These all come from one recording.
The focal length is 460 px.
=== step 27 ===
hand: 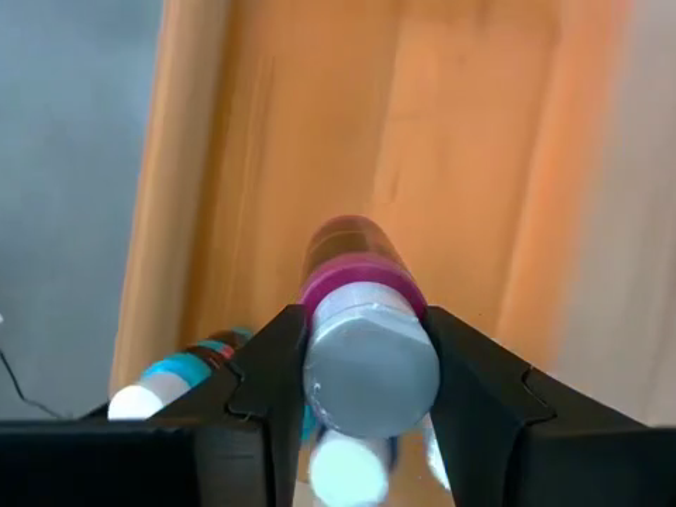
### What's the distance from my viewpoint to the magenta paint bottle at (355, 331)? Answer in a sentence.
I'd estimate 3.4 inches.

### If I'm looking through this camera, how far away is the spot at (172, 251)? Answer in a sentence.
The depth is 9.6 inches.

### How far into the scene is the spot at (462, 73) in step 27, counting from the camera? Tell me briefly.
Close to 9.4 inches.

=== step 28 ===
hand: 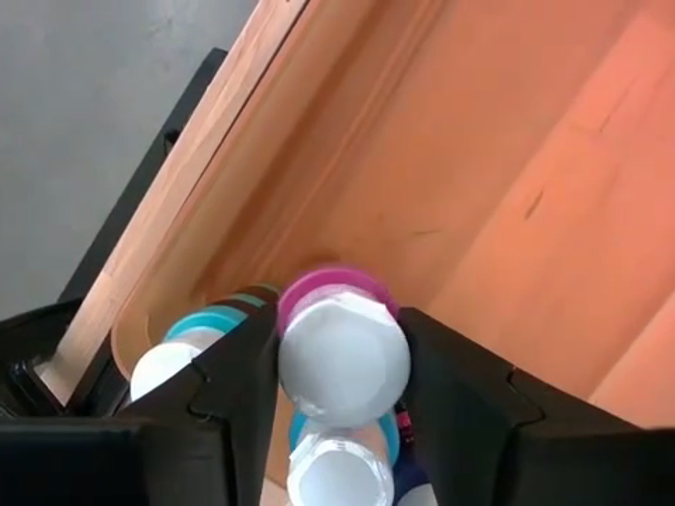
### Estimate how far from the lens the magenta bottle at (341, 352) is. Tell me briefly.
Depth: 3.5 inches.

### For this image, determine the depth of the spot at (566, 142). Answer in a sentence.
It's 7.7 inches away.

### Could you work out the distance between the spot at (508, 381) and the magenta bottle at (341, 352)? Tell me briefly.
1.2 inches or so.

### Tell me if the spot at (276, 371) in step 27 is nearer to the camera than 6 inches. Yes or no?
Yes.

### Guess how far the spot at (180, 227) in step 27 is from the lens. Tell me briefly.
Close to 9.7 inches.

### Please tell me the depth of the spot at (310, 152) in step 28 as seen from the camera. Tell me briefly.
7.9 inches from the camera.

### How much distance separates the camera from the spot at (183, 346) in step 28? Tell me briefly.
Maybe 4.2 inches.

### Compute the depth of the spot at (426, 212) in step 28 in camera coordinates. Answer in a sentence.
The depth is 7.9 inches.

